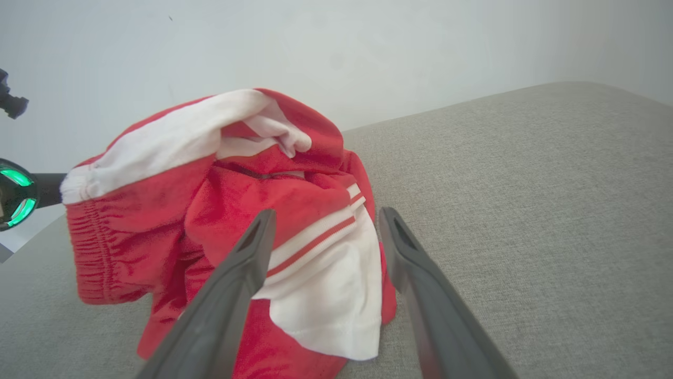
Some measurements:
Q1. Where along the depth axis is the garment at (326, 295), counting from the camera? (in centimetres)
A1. 15.7 cm

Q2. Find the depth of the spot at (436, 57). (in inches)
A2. 19.8 in

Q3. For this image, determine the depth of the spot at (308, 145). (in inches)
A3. 7.1 in

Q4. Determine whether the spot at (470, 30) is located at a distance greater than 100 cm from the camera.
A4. No

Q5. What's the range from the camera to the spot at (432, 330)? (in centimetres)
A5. 6.5 cm

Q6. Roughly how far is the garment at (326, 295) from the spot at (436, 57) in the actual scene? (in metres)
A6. 0.535 m

